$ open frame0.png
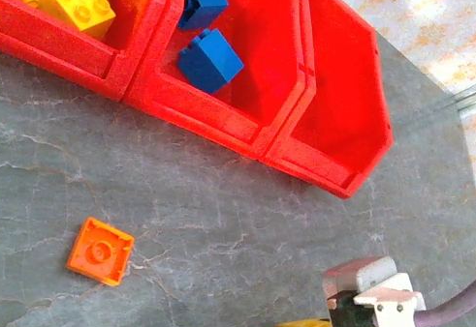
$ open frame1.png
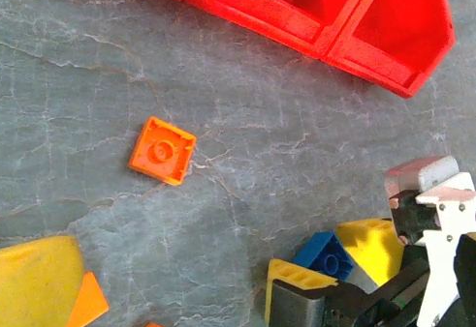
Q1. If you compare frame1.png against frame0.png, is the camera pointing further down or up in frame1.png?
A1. Down.

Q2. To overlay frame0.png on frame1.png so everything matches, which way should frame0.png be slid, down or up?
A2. Up.

